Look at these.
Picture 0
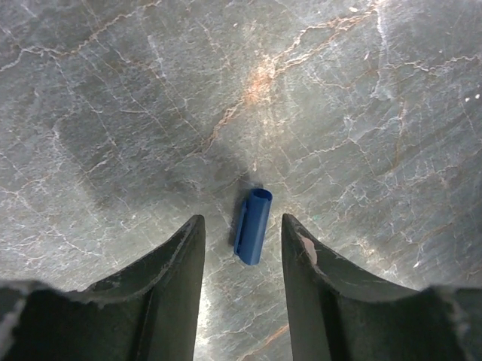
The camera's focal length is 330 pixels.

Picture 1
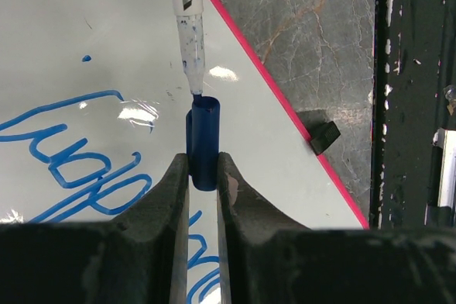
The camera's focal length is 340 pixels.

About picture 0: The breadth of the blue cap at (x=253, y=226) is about 1.4 centimetres.
